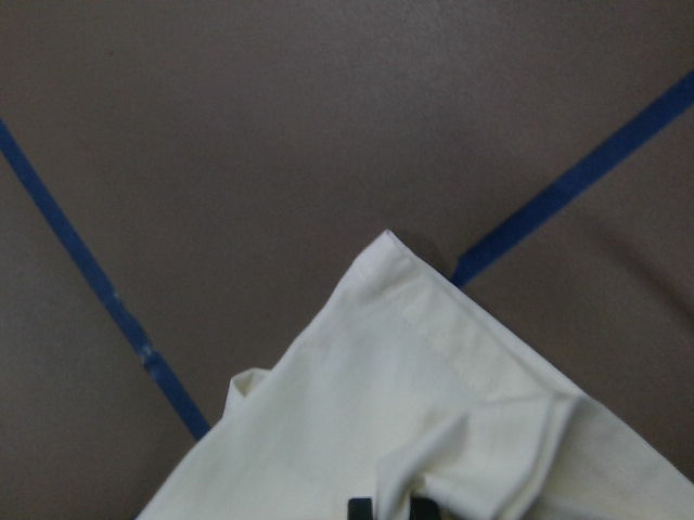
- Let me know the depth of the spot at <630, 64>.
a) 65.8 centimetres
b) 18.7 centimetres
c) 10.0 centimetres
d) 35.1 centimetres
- b)
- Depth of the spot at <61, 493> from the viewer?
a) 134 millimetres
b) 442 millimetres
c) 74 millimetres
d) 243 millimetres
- d)
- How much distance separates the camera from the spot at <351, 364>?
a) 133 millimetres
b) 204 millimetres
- b)
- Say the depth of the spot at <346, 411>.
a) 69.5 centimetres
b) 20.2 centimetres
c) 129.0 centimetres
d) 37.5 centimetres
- b)
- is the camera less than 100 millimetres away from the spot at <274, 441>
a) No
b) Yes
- a)
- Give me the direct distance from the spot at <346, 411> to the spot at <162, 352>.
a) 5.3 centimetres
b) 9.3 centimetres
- b)
